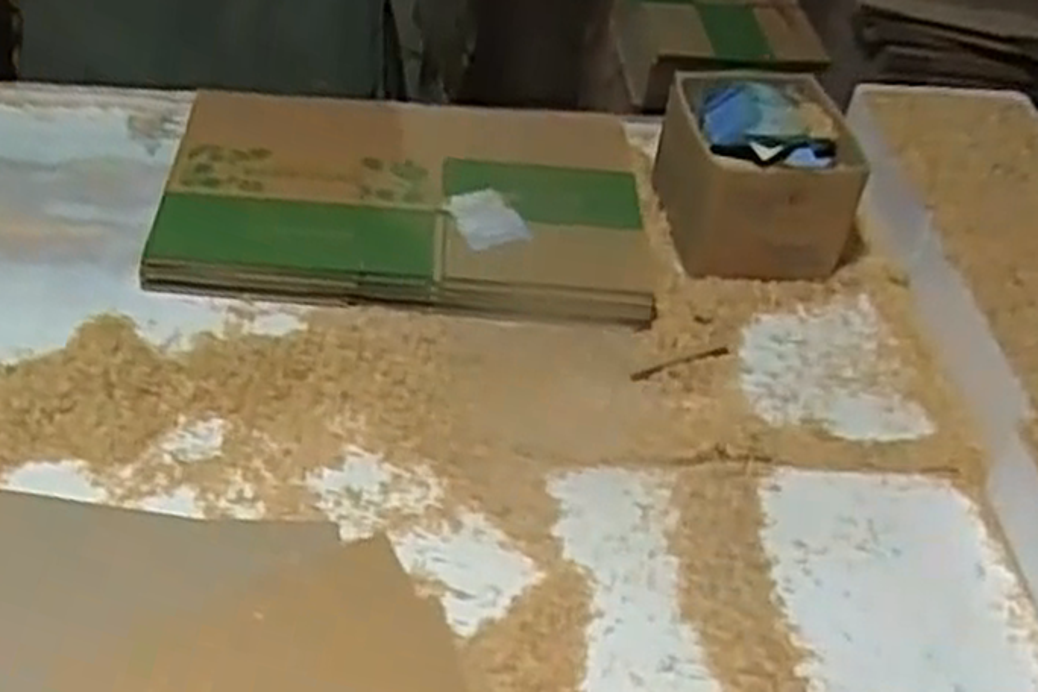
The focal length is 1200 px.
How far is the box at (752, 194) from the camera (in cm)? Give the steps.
Edge pixels: (652, 173), (869, 173)
Physical span ~ 19.7 cm
Span in pixels = 869 - 652 = 217 px
Depth = focal length * physical span / span in pixels = 1200 * 19.7 / 217 = 108.9 cm
